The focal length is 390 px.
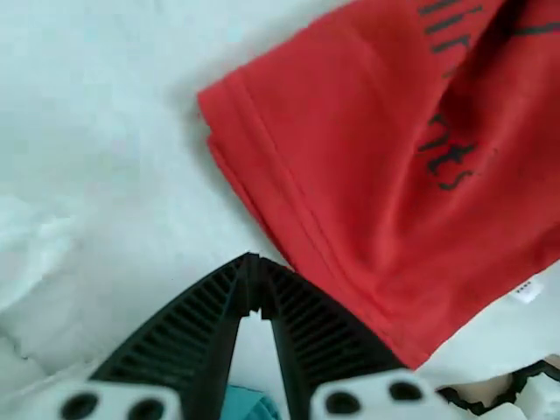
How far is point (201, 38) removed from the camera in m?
0.140

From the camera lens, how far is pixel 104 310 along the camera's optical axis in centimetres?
19.3

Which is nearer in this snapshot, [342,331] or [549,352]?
[342,331]

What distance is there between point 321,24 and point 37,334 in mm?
177

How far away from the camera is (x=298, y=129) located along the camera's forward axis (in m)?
0.153

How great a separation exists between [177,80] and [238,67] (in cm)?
2.3

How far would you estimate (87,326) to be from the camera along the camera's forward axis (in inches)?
7.77

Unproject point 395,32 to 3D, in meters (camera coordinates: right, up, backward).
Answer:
(0.041, 0.062, -0.140)

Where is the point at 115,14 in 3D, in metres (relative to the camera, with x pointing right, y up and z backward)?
(-0.056, 0.066, -0.134)

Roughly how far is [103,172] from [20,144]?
0.031 metres

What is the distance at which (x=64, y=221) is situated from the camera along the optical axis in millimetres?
168

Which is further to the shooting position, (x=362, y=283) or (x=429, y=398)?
(x=362, y=283)

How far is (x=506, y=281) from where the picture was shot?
192 mm

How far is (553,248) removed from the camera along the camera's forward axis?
0.183 meters

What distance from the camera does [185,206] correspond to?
0.558 feet

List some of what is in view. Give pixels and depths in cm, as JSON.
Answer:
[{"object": "tabletop", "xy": [106, 131], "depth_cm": 15.3}, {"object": "red shirt", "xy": [394, 175], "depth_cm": 16.3}]

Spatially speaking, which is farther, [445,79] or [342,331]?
[445,79]

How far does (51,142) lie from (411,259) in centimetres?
16.2
